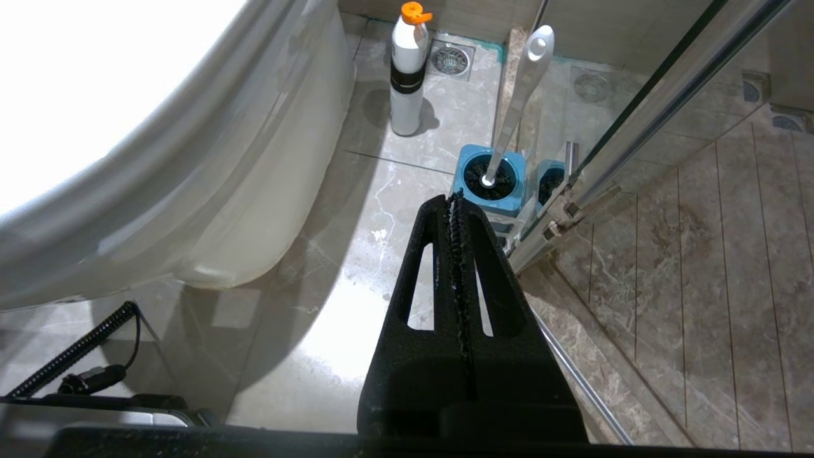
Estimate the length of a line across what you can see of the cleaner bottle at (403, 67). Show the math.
Actual span ≈ 5.3 cm
Opposite edges: (390, 66), (424, 70)
Span in the image = √((424 - 390)² + (70 - 66)²) = 34 px
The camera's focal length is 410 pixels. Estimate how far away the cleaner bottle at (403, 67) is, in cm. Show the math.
Depth = focal length · actual span / span in the image = 410 · 5.3 / 34 = 63.9 cm
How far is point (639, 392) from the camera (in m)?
0.584
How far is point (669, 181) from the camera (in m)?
0.752
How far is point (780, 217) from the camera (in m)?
0.726
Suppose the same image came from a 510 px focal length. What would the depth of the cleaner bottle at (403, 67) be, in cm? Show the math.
Depth = focal length · actual span / span in the image = 510 · 5.3 / 34 = 79.5 cm
